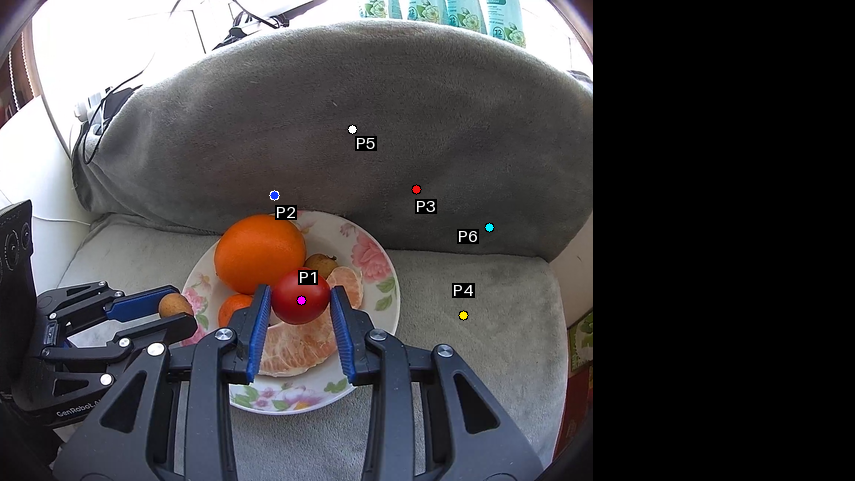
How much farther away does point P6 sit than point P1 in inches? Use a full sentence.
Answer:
The camera's distance to point P6 is greater than its distance to point P1 by 1.4 inches.
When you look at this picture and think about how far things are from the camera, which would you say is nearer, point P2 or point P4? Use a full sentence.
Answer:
Between point P2 and point P4, the one more in the foreground is point P4.
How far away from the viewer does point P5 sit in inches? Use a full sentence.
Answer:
Judging by eye, point P5 is 5.3 inches from the camera.
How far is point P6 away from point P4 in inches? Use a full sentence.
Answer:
Taking depth into account, point P6 and point P4 are 3.1 inches apart.
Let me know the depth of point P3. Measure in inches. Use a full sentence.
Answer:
The depth at point P3 is 6.0 inches.
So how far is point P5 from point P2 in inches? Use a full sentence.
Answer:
The estimated distance from point P2 to point P5 is 3.8 inches.
